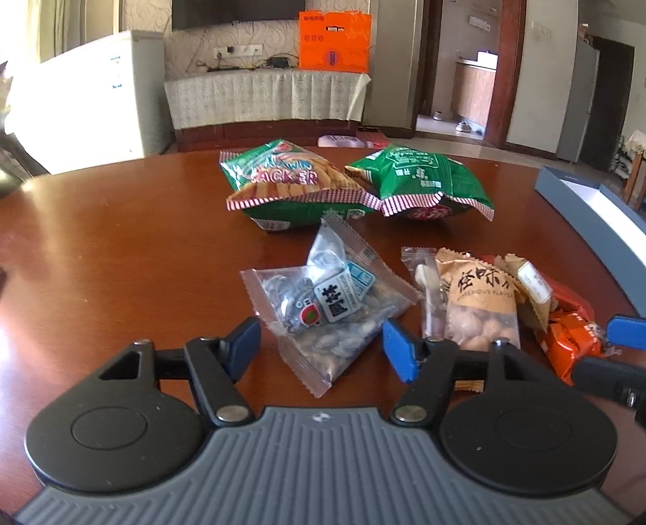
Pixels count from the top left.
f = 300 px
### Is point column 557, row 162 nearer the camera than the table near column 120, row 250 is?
No.

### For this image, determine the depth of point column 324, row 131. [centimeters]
180.8 cm from the camera.

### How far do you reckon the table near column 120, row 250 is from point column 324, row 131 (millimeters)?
Estimated: 1759 mm.

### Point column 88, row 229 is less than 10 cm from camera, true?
No.

